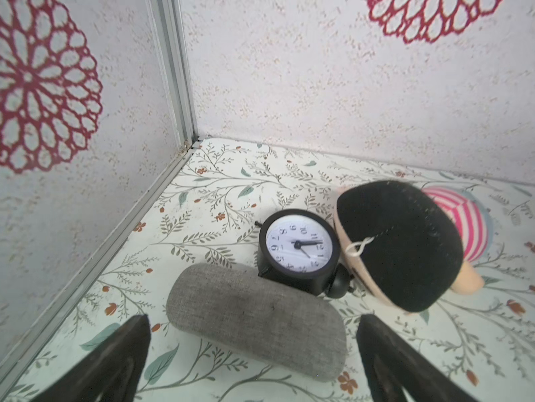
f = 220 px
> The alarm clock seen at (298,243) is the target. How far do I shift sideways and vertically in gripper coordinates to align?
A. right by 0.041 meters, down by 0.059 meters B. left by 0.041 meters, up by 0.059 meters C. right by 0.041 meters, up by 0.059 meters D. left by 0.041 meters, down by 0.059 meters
A. right by 0.041 meters, down by 0.059 meters
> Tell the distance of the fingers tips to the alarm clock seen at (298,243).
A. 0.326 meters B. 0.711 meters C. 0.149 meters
C. 0.149 meters
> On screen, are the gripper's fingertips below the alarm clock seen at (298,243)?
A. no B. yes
B. yes
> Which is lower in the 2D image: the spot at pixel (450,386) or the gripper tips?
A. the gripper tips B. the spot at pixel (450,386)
B. the spot at pixel (450,386)
